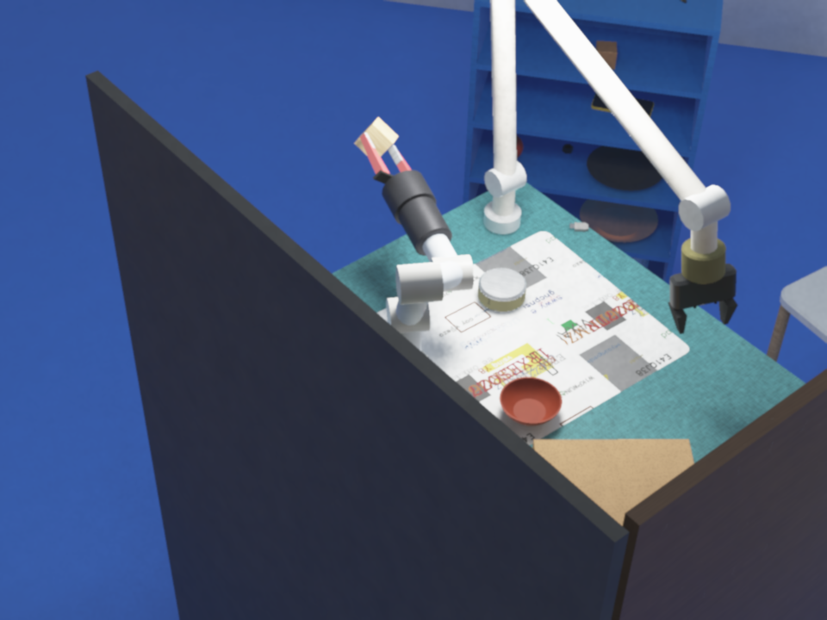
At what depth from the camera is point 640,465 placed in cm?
212.8

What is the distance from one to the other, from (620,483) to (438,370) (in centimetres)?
68.0

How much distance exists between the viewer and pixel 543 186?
3617 millimetres

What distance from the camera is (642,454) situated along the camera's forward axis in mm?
2145

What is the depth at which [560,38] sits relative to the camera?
86.23 inches

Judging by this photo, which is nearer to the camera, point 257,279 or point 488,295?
point 257,279

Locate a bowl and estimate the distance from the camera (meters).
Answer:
(531, 400), 2.278 meters

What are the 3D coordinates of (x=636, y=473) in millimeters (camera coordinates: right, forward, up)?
(340, 2117, -249)

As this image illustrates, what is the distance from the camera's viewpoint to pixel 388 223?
406.5cm

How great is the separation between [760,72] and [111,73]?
2166 millimetres

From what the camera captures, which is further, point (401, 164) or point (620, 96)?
point (401, 164)

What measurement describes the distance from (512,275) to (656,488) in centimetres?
52.1

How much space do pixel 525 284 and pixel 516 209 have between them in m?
0.203

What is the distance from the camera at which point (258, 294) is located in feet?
5.817

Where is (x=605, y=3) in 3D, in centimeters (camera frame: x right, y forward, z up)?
(45.2, 327.4, 72.3)

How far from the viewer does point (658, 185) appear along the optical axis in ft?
11.904

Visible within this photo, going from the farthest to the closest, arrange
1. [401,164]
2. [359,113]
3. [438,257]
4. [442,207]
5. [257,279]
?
[359,113]
[442,207]
[401,164]
[438,257]
[257,279]

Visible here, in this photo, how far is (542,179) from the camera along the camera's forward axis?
3637mm
